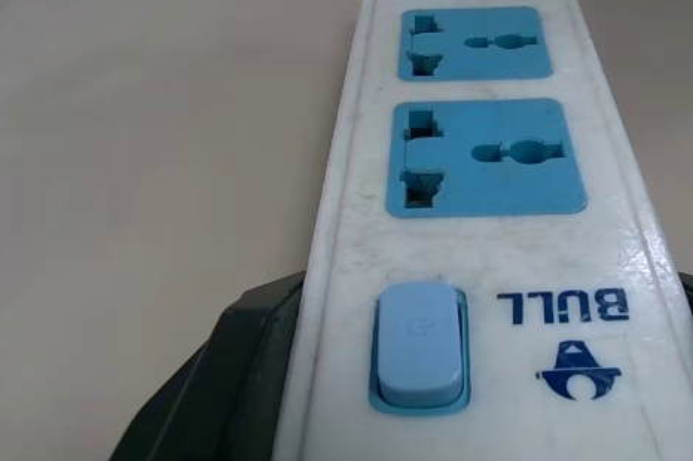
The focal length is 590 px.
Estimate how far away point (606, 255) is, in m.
0.085
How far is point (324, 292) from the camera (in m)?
0.084
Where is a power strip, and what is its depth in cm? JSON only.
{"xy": [445, 446], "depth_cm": 6.8}
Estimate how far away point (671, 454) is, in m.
0.065
